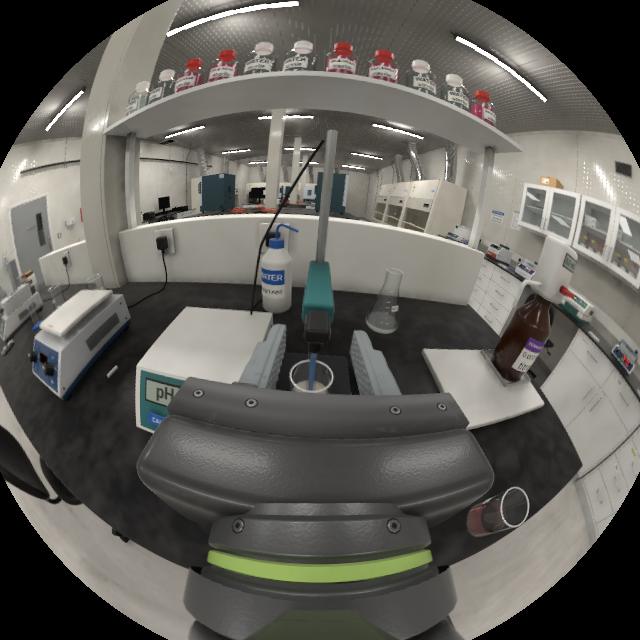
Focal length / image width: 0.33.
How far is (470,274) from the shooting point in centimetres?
59.7

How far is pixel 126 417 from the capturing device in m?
0.213

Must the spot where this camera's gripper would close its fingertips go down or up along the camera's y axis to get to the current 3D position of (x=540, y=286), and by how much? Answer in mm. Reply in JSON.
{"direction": "up", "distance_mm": 78}

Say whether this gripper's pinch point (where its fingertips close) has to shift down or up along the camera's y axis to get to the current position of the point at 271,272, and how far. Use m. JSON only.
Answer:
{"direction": "up", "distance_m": 0.118}

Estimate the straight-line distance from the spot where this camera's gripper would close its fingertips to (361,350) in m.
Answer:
0.041

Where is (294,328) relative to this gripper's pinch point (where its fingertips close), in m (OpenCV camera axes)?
(-0.055, 0.004, 0.299)

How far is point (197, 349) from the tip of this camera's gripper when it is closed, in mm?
191

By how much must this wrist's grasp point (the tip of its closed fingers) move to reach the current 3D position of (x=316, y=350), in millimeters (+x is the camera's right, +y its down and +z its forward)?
(-3, 17, 57)

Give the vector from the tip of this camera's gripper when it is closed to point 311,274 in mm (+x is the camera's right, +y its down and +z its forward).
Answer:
(-9, -66, 76)

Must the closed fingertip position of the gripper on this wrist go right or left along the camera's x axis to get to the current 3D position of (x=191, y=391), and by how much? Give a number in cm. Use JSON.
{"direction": "left", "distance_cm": 4.6}

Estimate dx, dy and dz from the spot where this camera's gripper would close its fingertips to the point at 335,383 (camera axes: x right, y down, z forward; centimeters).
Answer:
(2.5, 8.7, 16.6)

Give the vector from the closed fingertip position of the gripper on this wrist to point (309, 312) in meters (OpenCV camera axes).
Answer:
(-0.008, -0.021, 0.015)

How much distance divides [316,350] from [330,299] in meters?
0.059

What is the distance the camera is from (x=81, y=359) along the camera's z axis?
0.226m

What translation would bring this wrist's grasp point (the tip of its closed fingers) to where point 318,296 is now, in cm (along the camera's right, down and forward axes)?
(-0.1, -3.6, 3.1)

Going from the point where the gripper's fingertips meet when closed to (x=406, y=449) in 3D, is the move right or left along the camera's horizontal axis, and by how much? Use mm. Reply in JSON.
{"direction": "right", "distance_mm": 26}

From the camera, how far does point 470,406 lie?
0.285m

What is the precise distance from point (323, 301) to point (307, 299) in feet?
0.047

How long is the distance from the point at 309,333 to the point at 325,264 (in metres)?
0.144

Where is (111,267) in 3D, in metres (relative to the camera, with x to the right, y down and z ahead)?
(-0.793, -0.200, 0.516)
